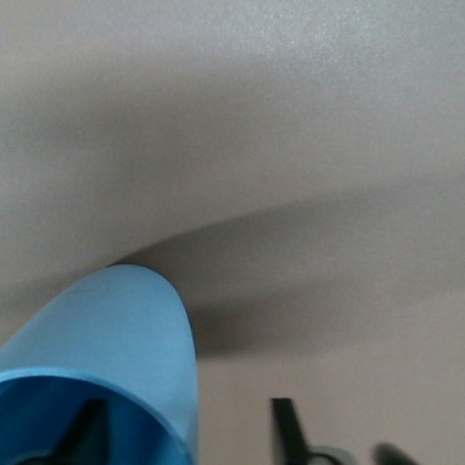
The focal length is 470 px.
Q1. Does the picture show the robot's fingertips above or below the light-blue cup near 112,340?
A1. below

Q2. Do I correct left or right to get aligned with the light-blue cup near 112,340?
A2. left

